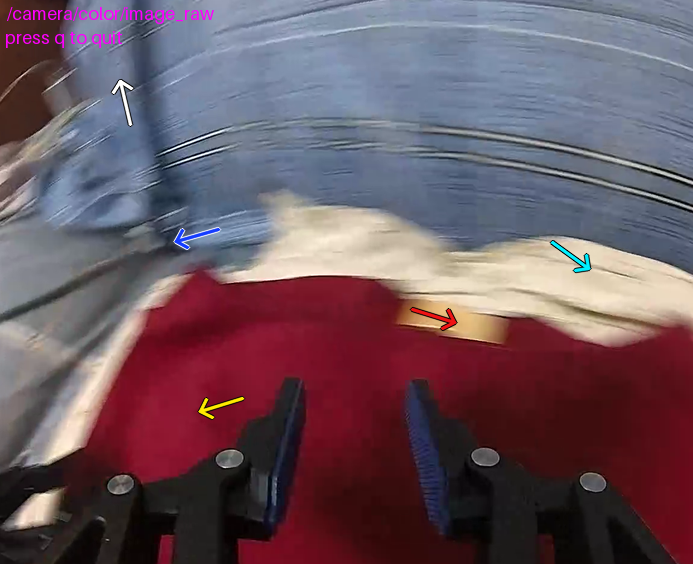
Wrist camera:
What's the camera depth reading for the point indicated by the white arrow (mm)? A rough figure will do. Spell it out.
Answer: Three hundred four millimetres
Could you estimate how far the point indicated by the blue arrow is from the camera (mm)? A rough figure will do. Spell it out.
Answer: Three hundred ninety-seven millimetres
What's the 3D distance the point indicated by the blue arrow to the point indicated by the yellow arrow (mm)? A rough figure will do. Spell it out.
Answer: Two hundred sixty-four millimetres
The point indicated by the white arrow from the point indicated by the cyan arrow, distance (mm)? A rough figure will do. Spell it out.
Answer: Four hundred fifty-nine millimetres
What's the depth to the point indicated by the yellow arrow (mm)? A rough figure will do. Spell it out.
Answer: One hundred ninety-one millimetres
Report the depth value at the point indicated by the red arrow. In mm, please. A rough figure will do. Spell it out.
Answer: Two hundred six millimetres
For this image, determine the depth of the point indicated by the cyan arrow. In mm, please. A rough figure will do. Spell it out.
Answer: One hundred ninety-eight millimetres
